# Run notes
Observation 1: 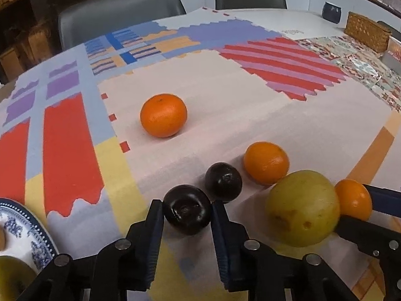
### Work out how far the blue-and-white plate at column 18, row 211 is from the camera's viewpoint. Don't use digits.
Thirteen centimetres.

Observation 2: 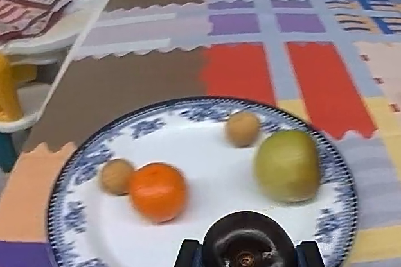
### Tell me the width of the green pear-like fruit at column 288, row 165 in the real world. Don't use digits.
Four centimetres.

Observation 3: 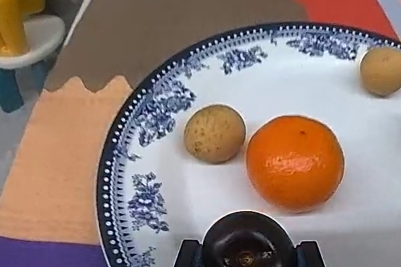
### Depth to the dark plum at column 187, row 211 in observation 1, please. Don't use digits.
Eleven centimetres.

